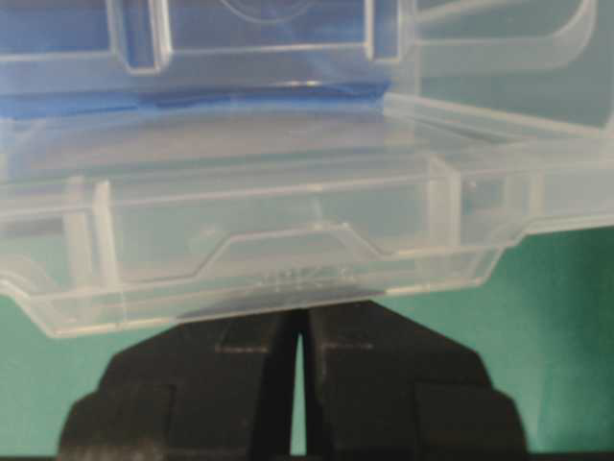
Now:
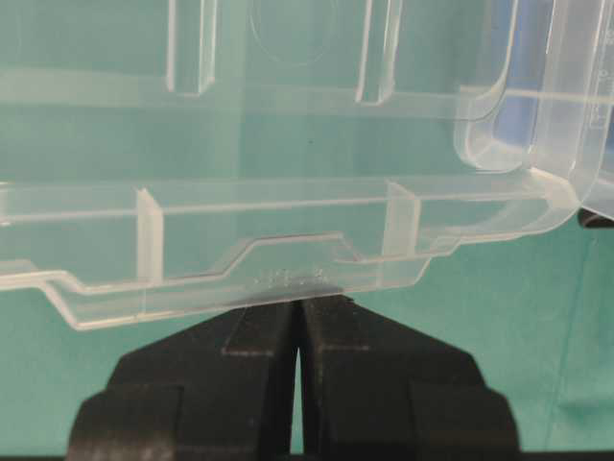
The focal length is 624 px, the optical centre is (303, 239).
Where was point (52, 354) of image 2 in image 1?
out of view
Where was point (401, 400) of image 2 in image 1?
on the gripper
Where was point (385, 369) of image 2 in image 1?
on the gripper
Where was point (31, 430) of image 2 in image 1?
out of view
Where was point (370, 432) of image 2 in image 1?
on the gripper
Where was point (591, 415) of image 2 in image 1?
out of view
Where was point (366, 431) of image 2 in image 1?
on the gripper
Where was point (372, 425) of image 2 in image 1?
on the gripper
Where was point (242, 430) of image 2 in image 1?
on the gripper
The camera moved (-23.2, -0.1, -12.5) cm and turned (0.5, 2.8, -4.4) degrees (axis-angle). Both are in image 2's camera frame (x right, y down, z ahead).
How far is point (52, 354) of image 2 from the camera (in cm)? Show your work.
Same point in image 1: out of view, so can't triangulate
Depth by eye ≈ 34.0 cm
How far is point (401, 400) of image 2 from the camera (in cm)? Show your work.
Same point in image 1: it moves with the camera, so can't triangulate
Depth by eye ≈ 8.0 cm
